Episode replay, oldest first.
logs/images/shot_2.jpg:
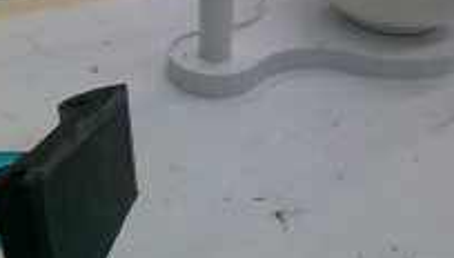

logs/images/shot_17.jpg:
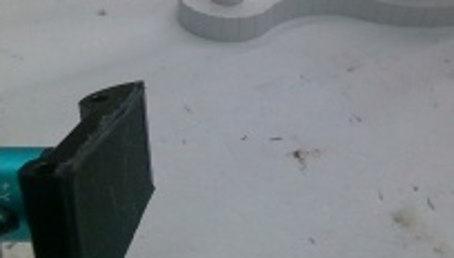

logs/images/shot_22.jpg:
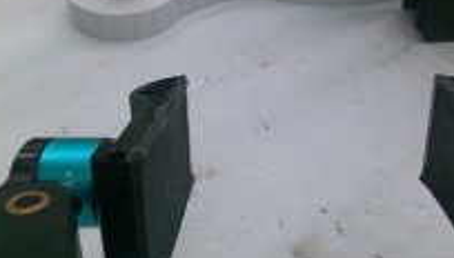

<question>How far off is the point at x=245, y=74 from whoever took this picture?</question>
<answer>About 232 mm.</answer>
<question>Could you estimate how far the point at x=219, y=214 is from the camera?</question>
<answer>That's 178 mm.</answer>
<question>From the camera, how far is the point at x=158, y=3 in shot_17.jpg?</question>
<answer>309 mm.</answer>
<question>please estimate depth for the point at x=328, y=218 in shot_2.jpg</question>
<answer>Depth: 221 mm.</answer>
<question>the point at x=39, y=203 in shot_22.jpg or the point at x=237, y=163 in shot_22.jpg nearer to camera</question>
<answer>Pretty sure it's the point at x=39, y=203 in shot_22.jpg.</answer>
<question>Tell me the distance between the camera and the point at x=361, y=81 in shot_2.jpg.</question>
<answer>It's 311 mm away.</answer>
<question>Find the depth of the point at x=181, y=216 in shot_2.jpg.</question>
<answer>That's 221 mm.</answer>
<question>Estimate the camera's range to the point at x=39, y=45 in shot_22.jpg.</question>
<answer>Around 247 mm.</answer>
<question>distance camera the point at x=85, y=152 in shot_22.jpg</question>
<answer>Looks like 85 mm.</answer>
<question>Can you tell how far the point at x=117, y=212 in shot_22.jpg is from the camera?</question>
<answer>It's roughly 78 mm from the lens.</answer>
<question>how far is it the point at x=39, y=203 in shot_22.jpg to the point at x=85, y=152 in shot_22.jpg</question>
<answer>It's about 15 mm.</answer>
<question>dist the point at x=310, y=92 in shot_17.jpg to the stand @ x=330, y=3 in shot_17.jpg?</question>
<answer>They're about 88 mm apart.</answer>
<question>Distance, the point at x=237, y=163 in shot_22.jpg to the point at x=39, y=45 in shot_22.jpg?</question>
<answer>approx 124 mm</answer>
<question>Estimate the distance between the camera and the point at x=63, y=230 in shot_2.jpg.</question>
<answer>It's roughly 75 mm from the lens.</answer>
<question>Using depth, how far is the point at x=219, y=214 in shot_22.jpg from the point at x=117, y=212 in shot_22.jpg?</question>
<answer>approx 102 mm</answer>
